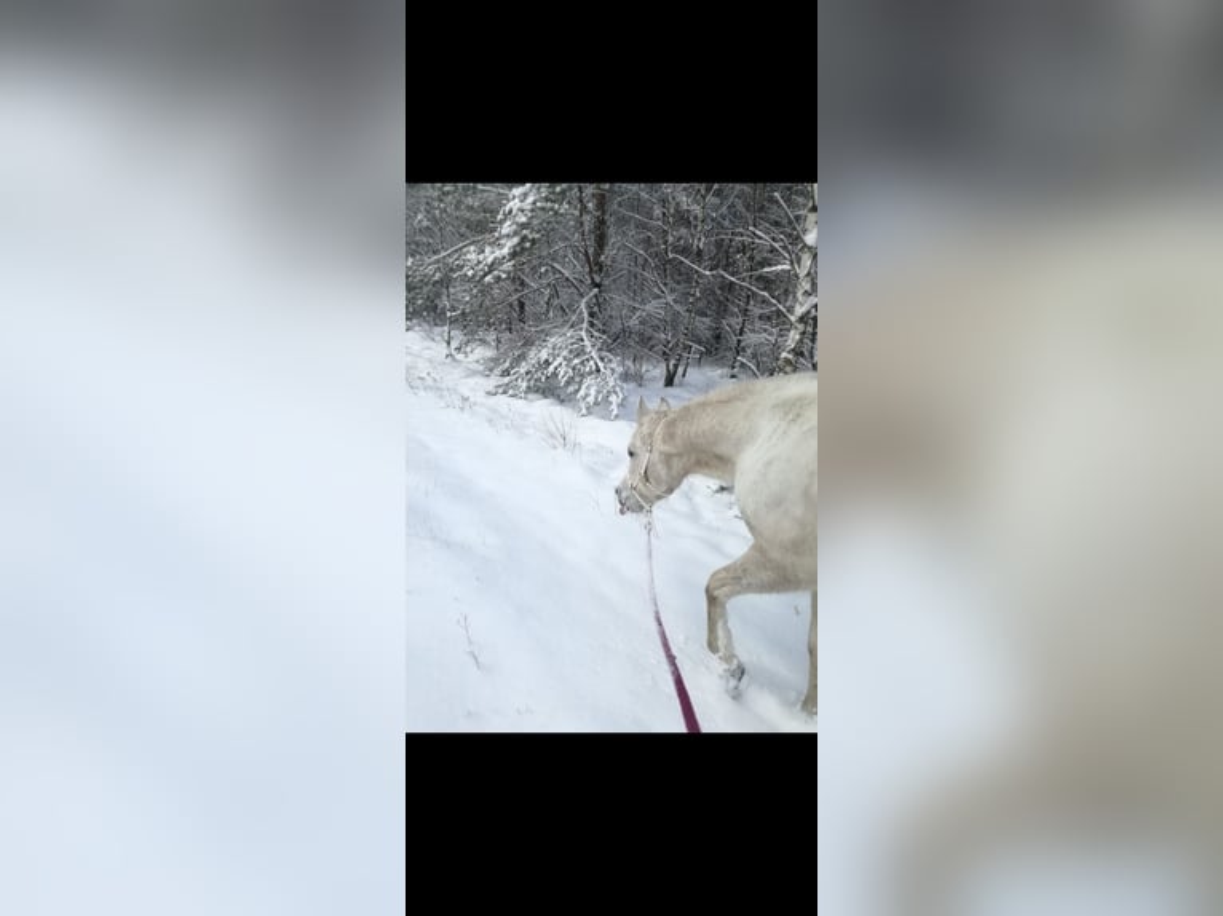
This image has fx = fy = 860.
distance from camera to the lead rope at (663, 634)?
The distance between the lens and the lead rope at (663, 634) is 3.74 meters.
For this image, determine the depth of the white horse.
The distance from the camera to the white horse comes out to 3.74 meters.
